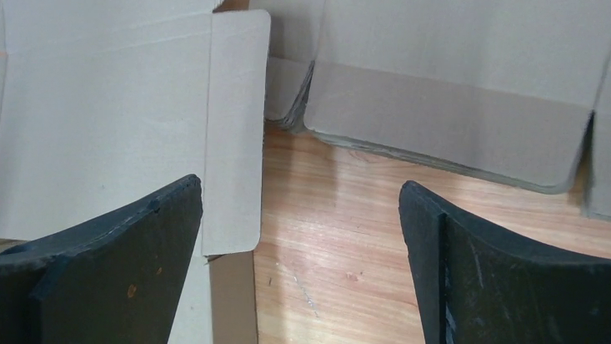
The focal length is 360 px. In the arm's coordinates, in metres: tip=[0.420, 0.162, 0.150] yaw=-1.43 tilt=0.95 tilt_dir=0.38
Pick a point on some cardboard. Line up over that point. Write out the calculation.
Cardboard: at (115, 93)
Going straight down, the gripper lands at: (364, 169)
Offset right in the image ≈ -0.197 m
Offset up in the image ≈ 0.063 m
Image right, in the arm's axes = (cos(yaw), sin(yaw)) = (cos(-1.43), sin(-1.43)) = (0.140, -0.990)
Image up, in the arm's axes = (-sin(yaw), cos(yaw)) = (0.990, 0.140)
Move = offset right × image right + offset up × image up = -0.197 × (0.140, -0.990) + 0.063 × (0.990, 0.140) = (0.035, 0.204) m
Goal = tip + move = (0.420, 0.162) + (0.035, 0.204) = (0.455, 0.366) m
Distance to move = √(0.035² + 0.204²) = 0.207 m
Lined up before moving (within 0.02 m)? 0.207 ≥ 0.02, so no
